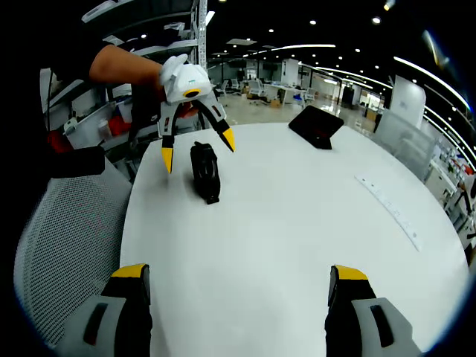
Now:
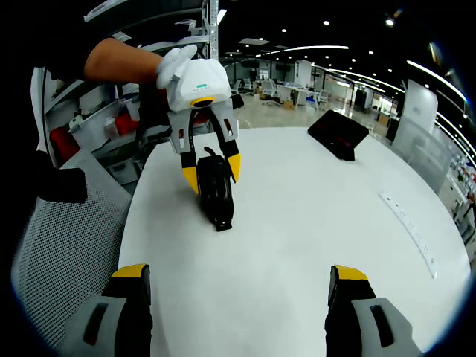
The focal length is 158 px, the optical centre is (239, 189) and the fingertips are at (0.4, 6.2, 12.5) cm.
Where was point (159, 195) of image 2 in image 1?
[157, 183]
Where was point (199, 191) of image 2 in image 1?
[192, 173]
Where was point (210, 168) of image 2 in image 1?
[200, 152]
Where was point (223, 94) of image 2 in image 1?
[208, 87]
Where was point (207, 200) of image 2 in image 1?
[199, 179]
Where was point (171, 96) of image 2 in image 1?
[169, 90]
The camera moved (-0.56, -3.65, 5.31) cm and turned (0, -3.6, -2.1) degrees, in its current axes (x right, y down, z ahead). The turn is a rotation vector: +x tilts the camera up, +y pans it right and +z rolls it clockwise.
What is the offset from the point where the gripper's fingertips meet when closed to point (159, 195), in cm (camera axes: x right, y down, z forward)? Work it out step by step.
In image 1: (157, 183)
Lens distortion: too large to triangulate
Depth ≈ 29.5 cm
Right of the camera ≈ -16.4 cm
Down from the camera ≈ 1.3 cm
Offset = (right, down, depth) − fingertips = (-16.4, 1.3, 29.5) − (0.4, 6.2, 12.5) = (-16.8, -4.9, 17.0) cm
Would the fingertips close on that exact spot? no
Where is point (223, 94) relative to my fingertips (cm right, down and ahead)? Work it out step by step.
In image 1: (208, 87)
Lens distortion: too large to triangulate
Depth ≈ 14.8 cm
Right of the camera ≈ -1.7 cm
Down from the camera ≈ -10.4 cm
Offset = (right, down, depth) − fingertips = (-1.7, -10.4, 14.8) − (0.4, 6.2, 12.5) = (-2.1, -16.6, 2.3) cm
Would the fingertips close on that exact spot? no
